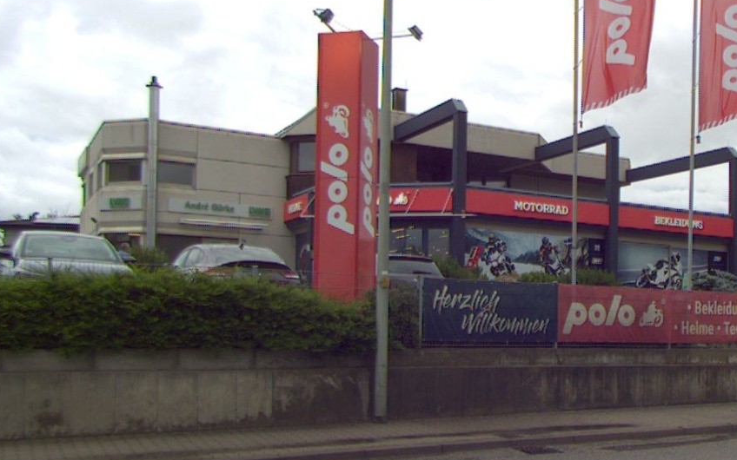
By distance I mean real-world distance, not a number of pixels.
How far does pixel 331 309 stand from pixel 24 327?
3804 millimetres

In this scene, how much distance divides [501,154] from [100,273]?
3050 cm

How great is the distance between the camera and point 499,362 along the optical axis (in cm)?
1335

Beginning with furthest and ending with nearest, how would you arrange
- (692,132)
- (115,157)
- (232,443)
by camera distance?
(115,157)
(692,132)
(232,443)

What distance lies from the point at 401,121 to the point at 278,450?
2750 cm

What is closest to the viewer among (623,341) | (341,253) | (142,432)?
(142,432)

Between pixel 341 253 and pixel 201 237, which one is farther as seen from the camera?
pixel 201 237

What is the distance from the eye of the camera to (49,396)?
11.0 metres

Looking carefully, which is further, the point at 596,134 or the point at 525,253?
the point at 596,134

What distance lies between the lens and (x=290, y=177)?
36863mm

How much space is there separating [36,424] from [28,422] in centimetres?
9

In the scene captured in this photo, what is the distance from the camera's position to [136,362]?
11511 millimetres

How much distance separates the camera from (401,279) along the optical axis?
13.2 metres

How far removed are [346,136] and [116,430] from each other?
210 inches

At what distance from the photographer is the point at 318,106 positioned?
1386 cm

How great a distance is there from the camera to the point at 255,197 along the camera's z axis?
37015mm

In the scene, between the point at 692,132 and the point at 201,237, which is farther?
the point at 201,237

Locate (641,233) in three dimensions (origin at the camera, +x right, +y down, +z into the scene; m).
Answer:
(11.70, 0.08, 35.62)

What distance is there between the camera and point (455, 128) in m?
31.9

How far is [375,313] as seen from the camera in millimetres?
12358

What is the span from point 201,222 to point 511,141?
46.4ft

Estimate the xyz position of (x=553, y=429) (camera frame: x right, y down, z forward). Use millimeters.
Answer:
(2477, 2576, 11189)

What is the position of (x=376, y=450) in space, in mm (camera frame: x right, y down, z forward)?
(99, 2507, 10124)
